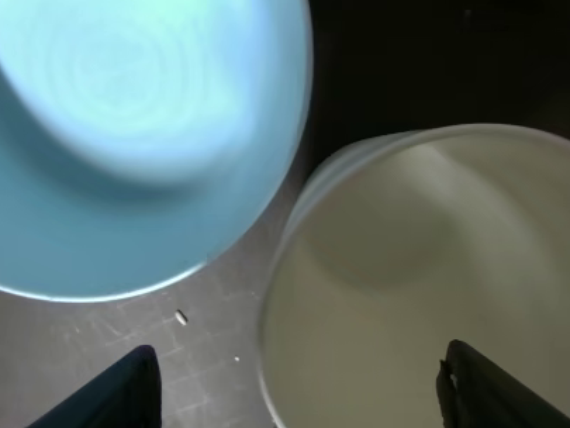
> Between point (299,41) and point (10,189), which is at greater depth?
Point (10,189), I'd say.
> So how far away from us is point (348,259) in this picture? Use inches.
Estimated at 6.6 inches.
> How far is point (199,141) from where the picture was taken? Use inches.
5.9 inches, roughly.
